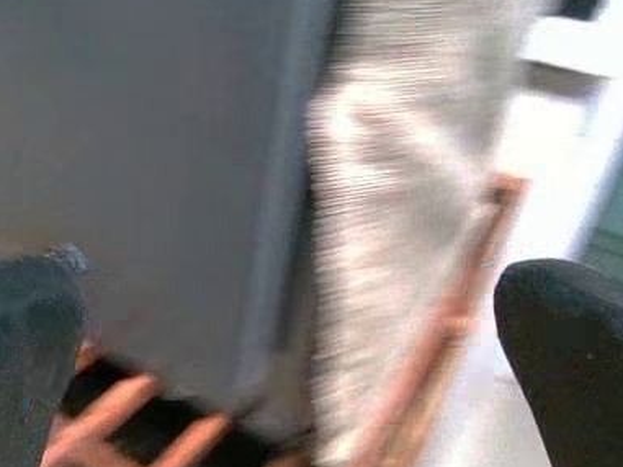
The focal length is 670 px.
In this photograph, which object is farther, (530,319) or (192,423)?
(192,423)

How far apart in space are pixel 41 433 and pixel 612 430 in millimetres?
68

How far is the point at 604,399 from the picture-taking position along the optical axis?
0.080 metres

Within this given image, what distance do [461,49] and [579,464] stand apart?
234 millimetres

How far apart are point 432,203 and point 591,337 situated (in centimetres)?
23.6

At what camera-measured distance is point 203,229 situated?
298 mm

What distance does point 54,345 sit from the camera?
0.084 m

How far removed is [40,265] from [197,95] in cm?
19.4

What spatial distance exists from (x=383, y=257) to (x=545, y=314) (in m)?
0.188

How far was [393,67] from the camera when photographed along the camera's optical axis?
0.830ft

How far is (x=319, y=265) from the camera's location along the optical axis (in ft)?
0.906

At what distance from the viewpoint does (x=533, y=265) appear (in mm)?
100

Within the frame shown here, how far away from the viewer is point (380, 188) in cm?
26.3

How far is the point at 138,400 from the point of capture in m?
0.344

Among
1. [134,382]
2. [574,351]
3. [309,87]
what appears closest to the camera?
[574,351]

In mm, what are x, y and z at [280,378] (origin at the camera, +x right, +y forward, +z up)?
(-15, 314, -68)

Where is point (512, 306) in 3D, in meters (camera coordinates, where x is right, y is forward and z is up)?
(0.029, 0.101, -0.011)

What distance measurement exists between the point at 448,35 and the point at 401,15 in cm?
4.0

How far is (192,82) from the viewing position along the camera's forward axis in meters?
0.270

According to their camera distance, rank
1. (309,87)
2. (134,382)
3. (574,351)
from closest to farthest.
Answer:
1. (574,351)
2. (309,87)
3. (134,382)

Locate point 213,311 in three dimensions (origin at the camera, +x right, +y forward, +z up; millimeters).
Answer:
(-47, 316, -37)

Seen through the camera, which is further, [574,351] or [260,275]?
[260,275]
